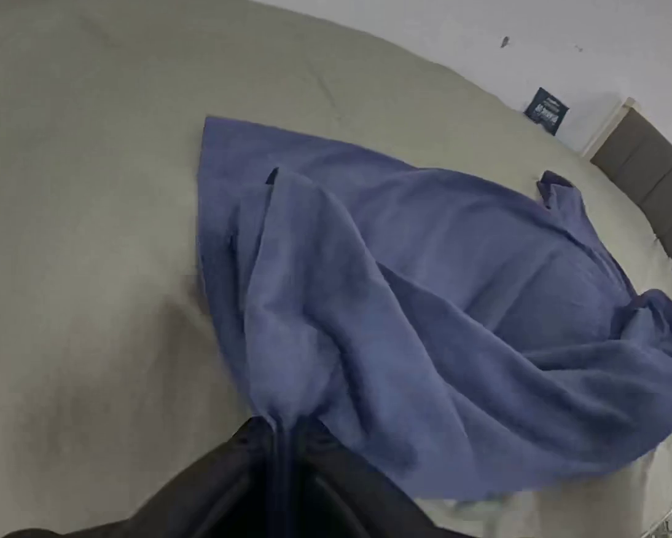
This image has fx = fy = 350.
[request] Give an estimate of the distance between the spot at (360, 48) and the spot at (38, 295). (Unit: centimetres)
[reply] 74.7 centimetres.
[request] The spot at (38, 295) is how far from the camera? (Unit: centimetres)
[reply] 13.2 centimetres.
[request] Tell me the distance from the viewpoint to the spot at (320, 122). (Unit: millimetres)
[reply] 332 millimetres.
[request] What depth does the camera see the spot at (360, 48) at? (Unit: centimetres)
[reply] 65.8 centimetres.
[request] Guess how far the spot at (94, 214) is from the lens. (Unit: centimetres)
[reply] 17.2 centimetres.
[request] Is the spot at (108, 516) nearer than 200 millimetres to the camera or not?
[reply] Yes.
